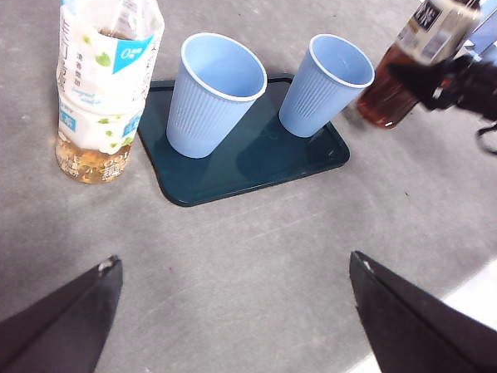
> Is the tray near (259, 156) rightward of where the gripper currently is?
yes
> Compared with the jaws, is the bottle near (111, 24) on the left or the right?
left
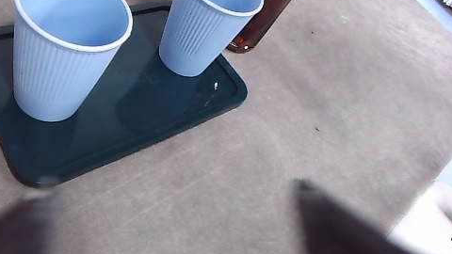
> Is the tray near (140, 104) rightward of where the gripper currently is?
no
> Compared with the jaws, is the blue cup near (72, 24) on the left or the right?
left
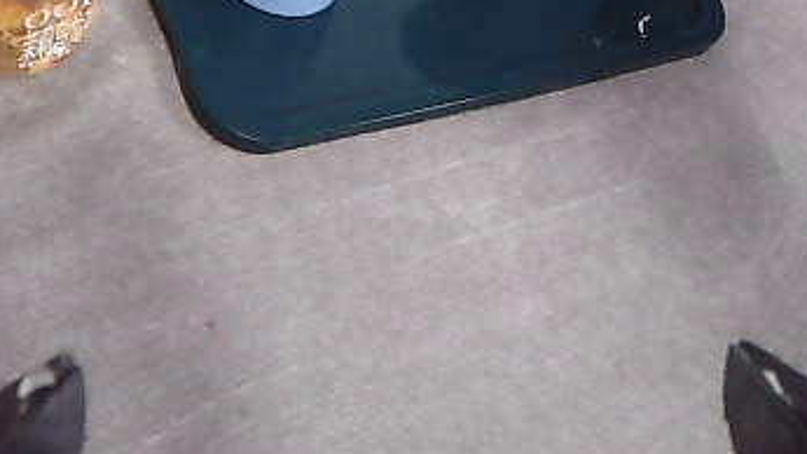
> Is the tray near (466, 17) rightward of where the gripper currently is?
yes
